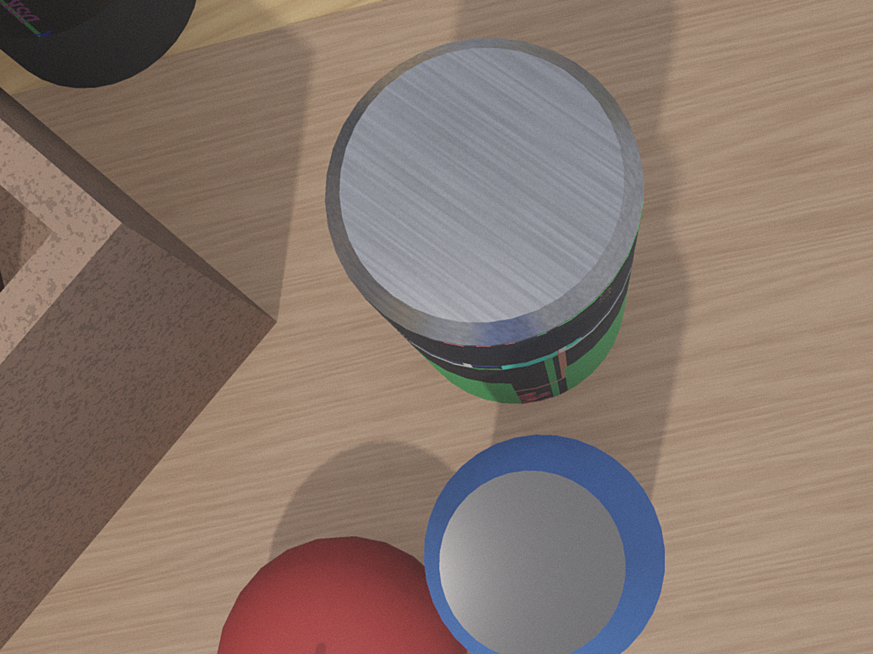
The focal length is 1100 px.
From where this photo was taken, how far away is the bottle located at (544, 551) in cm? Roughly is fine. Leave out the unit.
18
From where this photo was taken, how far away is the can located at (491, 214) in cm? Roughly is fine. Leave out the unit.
22
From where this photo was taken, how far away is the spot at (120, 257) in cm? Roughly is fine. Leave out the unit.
24
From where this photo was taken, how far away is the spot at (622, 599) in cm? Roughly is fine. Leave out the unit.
20
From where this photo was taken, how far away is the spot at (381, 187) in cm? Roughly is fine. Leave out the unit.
22
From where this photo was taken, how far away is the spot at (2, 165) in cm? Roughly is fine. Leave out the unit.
24
